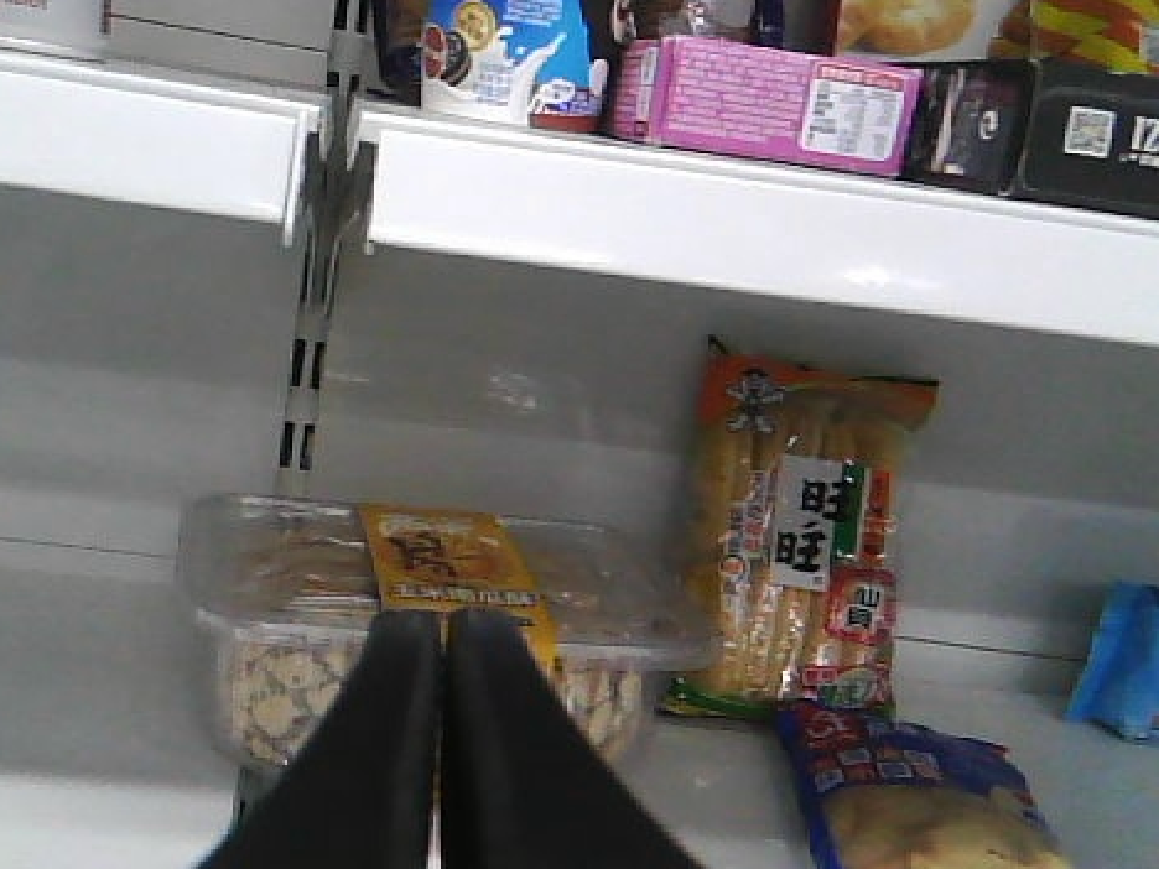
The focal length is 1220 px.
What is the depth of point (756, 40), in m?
0.581
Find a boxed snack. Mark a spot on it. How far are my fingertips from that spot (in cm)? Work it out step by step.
Where the fingertips would meet: at (450, 700), depth ~ 12.0 cm
Boxed snack: at (692, 92), depth ~ 38.9 cm
Forward = object depth - fingertip depth = 38.9 - 12.0 = 26.9 cm
Right of the fingertips ~ 7.7 cm
Down from the fingertips ~ -12.7 cm
Straight-line distance = sqrt(forward**2 + right**2 + down**2) = sqrt(26.9**2 + 7.7**2 + (-12.7)**2) = 30.7 cm
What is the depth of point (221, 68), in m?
0.646
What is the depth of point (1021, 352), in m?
0.713
